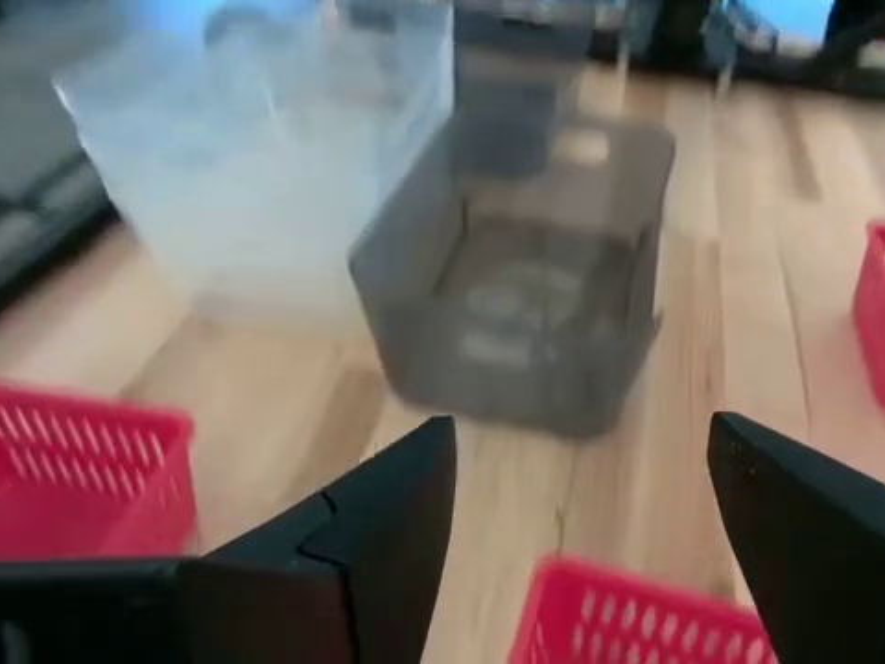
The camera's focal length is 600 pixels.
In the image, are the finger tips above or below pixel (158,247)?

below

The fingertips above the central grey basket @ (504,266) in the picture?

no

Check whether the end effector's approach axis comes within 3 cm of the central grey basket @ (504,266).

no

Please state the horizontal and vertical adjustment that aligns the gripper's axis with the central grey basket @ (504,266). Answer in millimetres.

left by 27 mm, then down by 36 mm

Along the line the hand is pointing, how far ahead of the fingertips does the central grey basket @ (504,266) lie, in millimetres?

296 mm

